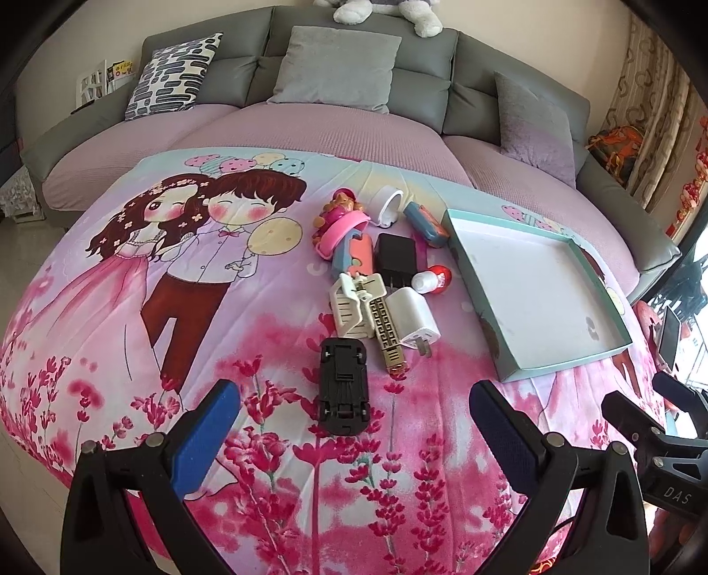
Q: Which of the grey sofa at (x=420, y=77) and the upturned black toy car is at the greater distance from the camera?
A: the grey sofa
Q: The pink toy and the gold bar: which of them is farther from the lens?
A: the pink toy
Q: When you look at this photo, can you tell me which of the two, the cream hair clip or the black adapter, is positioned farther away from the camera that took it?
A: the black adapter
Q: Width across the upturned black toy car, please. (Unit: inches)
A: ~1.3 inches
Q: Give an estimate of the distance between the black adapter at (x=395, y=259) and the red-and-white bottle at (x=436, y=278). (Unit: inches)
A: ~1.8 inches
